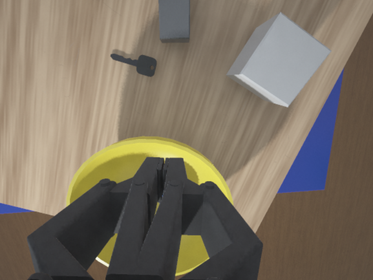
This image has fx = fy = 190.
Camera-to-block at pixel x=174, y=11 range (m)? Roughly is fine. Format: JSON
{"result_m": 0.15}

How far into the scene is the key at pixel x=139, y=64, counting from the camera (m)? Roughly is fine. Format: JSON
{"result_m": 0.18}

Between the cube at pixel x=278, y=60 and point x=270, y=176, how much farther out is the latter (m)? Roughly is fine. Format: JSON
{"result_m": 0.09}

